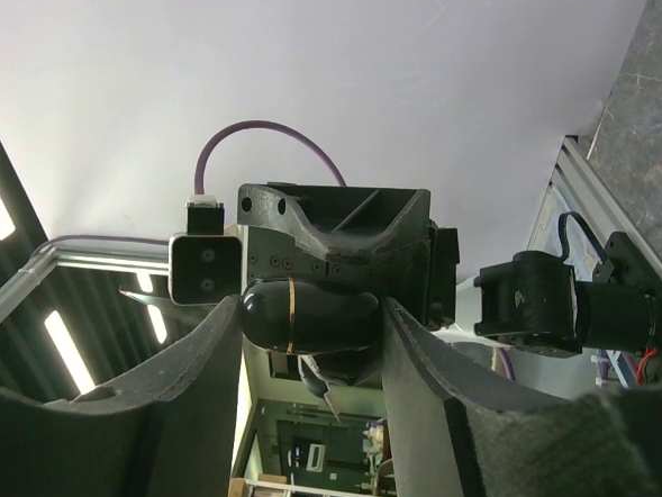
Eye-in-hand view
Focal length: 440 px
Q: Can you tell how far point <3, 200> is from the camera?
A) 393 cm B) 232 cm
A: B
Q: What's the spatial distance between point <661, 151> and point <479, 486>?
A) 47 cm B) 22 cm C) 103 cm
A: A
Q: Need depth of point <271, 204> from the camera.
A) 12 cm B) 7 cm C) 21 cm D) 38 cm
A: C
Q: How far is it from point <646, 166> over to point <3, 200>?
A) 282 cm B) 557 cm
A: A
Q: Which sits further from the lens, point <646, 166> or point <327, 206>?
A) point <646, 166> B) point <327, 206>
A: A
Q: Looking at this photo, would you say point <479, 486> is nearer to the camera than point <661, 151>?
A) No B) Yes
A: B
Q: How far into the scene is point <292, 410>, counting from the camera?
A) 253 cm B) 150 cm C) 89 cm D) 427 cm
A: D
